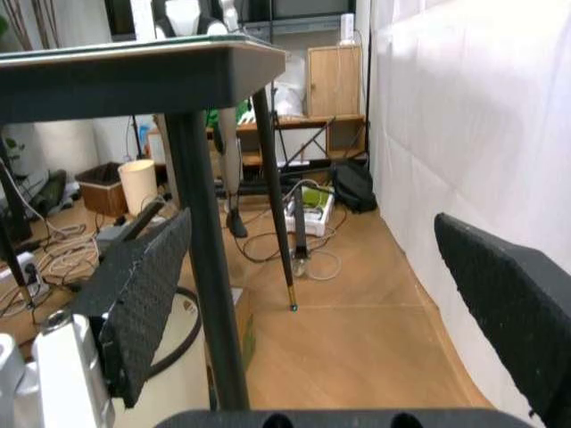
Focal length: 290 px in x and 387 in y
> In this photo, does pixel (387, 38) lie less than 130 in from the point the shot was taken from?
Yes.
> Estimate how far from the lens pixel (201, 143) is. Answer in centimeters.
The camera is 35.5 cm from pixel (201, 143).
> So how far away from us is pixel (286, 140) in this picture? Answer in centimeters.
Maybe 237.8 cm.
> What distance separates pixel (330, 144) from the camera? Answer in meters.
Maybe 2.398 m.
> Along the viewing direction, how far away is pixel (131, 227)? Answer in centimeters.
I'd say 164.7 cm.
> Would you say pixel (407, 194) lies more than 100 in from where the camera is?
No.
